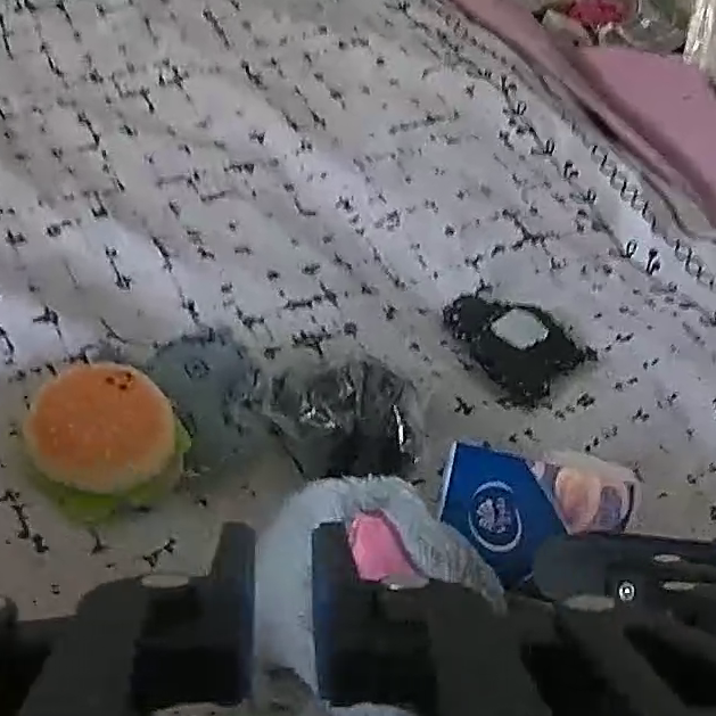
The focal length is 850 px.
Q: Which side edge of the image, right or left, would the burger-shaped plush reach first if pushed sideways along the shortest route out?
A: left
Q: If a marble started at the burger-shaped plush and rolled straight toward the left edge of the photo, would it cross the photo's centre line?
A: no
